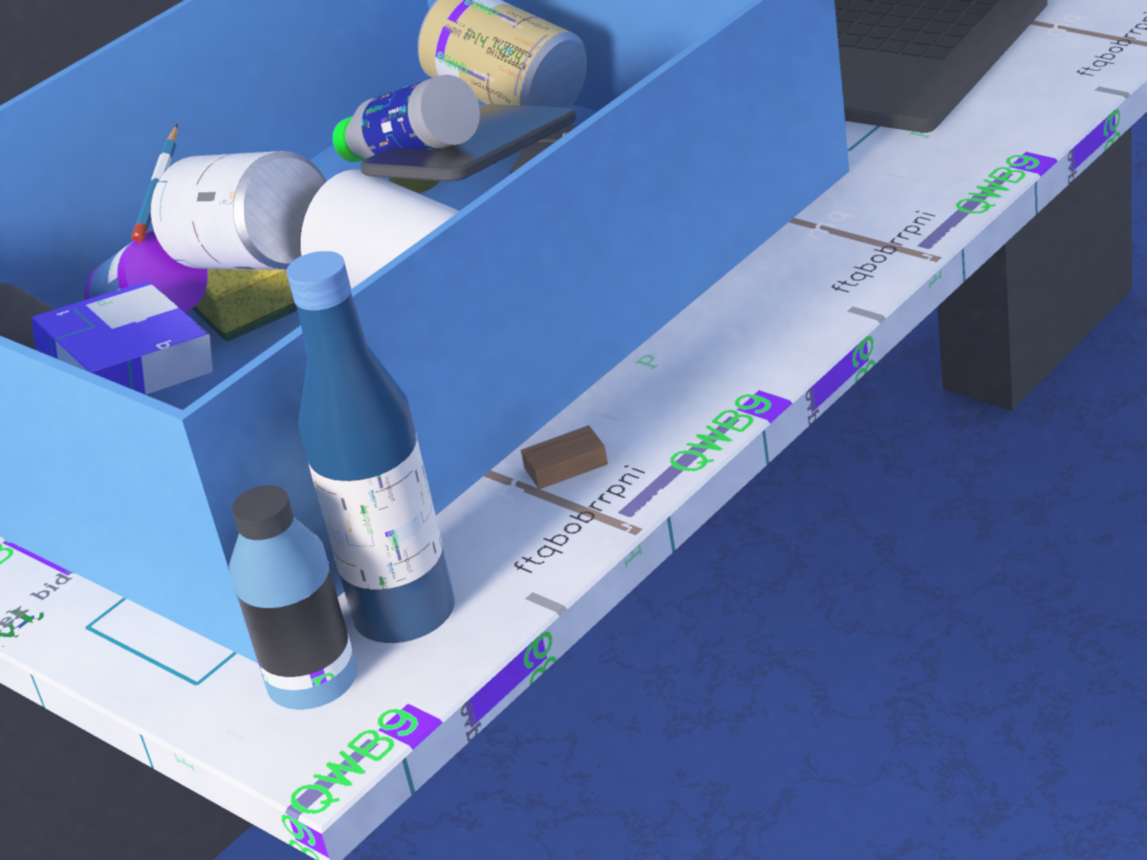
Input: Find out if the can seen at (235, 209) is farther than 0.6 m from the camera
Output: yes
Input: I need the actual distance from the bottle seen at (410, 119) to the pencil seen at (159, 172), not the on-screen one. Report lengths in meters. Tell me briefly.
Output: approx 0.2 m
Input: Say whether the spot at pixel (891, 17) sits closer to the lens than the bottle seen at (410, 119) does.
Output: no
Input: how far away is the spot at pixel (0, 412) from the camera in this shot
Report lengths in meters. Tell me briefly.
Output: Depth: 1.3 m.
Input: What depth would a depth sensor at the camera report for the box seen at (127, 338)? Report lengths in meters. Tell me briefly.
Output: Depth: 1.4 m.
